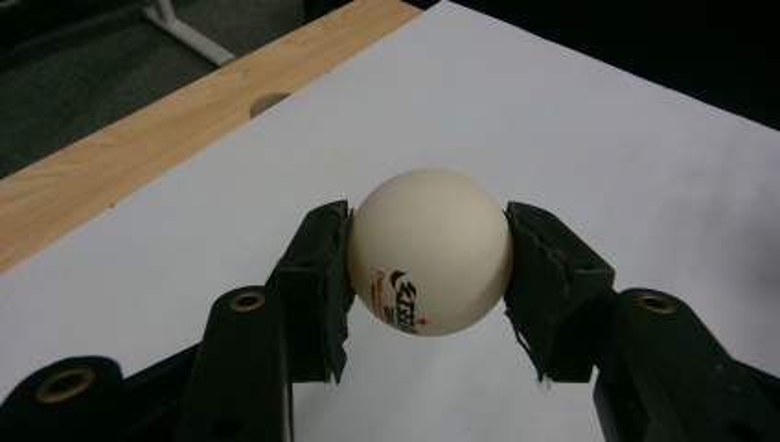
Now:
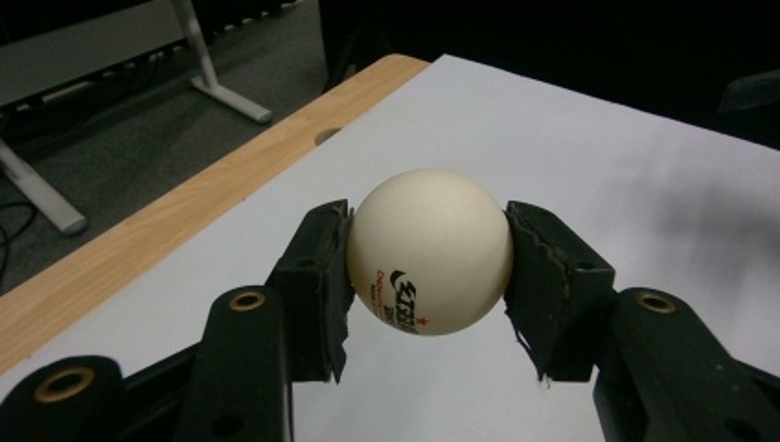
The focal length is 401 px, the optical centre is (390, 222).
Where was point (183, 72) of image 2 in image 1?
[134, 0]
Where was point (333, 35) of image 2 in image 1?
out of view
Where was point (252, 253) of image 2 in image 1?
[104, 310]
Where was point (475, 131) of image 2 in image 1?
[480, 115]
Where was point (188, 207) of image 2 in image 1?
[30, 207]
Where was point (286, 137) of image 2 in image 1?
[207, 101]
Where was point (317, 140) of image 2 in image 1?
[253, 110]
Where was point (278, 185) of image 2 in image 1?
[174, 183]
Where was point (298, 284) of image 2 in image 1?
on the gripper
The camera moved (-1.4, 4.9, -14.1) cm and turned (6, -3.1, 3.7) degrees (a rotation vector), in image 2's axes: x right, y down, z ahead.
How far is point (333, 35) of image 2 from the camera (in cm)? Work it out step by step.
In image 1: out of view, so can't triangulate
Depth by eye ≈ 153.4 cm
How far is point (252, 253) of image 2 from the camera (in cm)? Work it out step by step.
In image 1: (104, 310)
Lens distortion: small
With the camera's turn undone = (104, 310) rotated by (-6, 3.1, -3.7) degrees = (135, 369)
Disparity in x = 135 - 252 = -117 px
Pixels from centre = 135 - 390 = -255 px
Depth = (focal length × move right - pixels from centre × move ahead) / disparity = (401 × (-1.4) - (-255) × (-14.1)) / (-117) = (-561.4 - 3595.5) / (-117) = -4156.9 / (-117) = 35.5 cm
